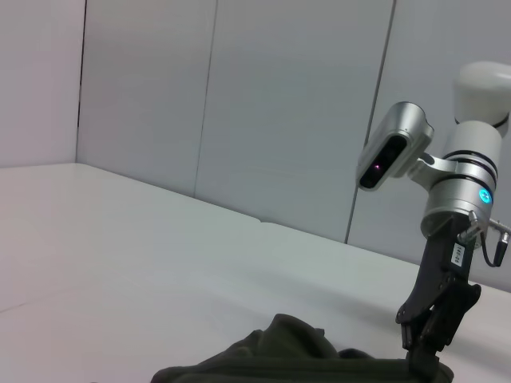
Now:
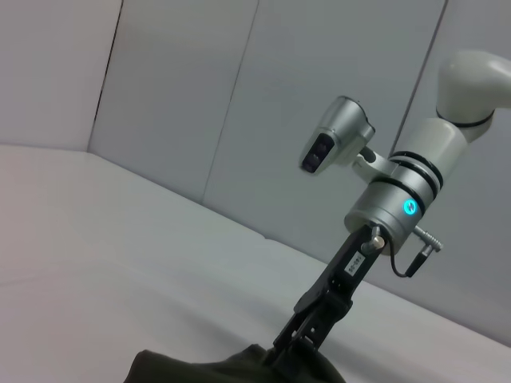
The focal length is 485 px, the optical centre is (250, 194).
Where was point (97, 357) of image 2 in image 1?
[106, 368]
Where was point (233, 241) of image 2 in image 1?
[230, 230]
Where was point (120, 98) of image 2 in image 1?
[99, 104]
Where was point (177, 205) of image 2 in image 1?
[171, 202]
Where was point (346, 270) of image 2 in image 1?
moved
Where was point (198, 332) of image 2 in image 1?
[202, 327]
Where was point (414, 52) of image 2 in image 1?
[379, 16]
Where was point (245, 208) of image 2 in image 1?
[238, 195]
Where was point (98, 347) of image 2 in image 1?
[106, 358]
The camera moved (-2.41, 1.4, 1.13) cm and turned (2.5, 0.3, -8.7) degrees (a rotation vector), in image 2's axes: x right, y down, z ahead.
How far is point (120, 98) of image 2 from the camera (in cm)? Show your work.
Match in image 1: (99, 104)
Lens distortion: small
Corrected for the turn = (99, 104) rotated by (-2.5, -0.3, 8.7) degrees = (111, 104)
Disparity in x = 111 - 120 = -9 px, too small to triangulate
Estimated depth ≈ 122.9 cm
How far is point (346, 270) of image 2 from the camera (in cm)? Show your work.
Match in image 1: it moved, so can't triangulate
Estimated depth ≈ 44.0 cm
